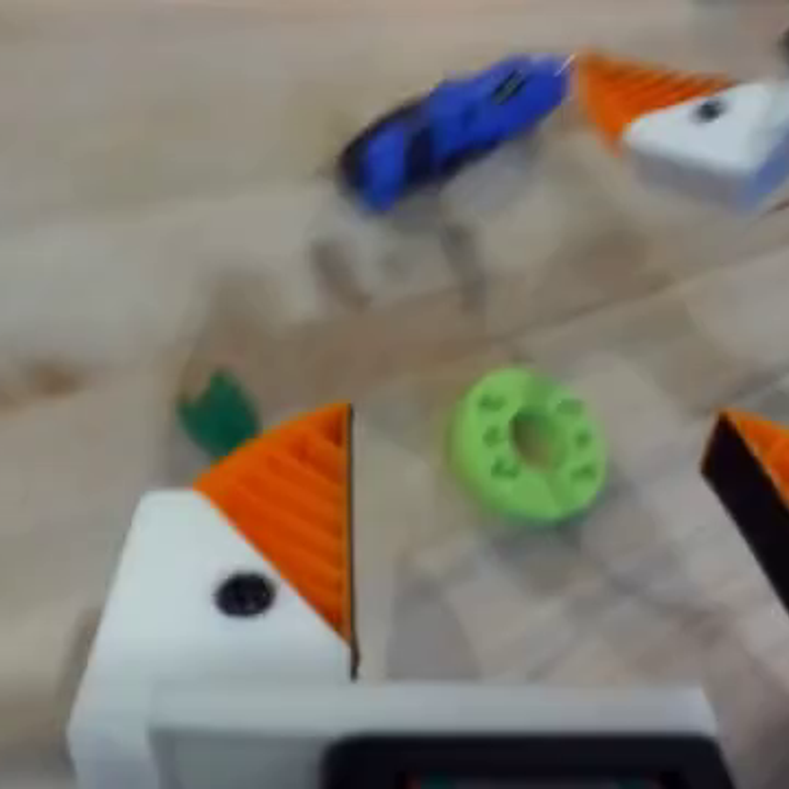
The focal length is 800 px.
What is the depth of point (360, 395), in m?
0.434
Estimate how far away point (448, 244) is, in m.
0.508
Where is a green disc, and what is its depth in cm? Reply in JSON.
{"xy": [529, 450], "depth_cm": 45.5}
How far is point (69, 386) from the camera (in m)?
0.379
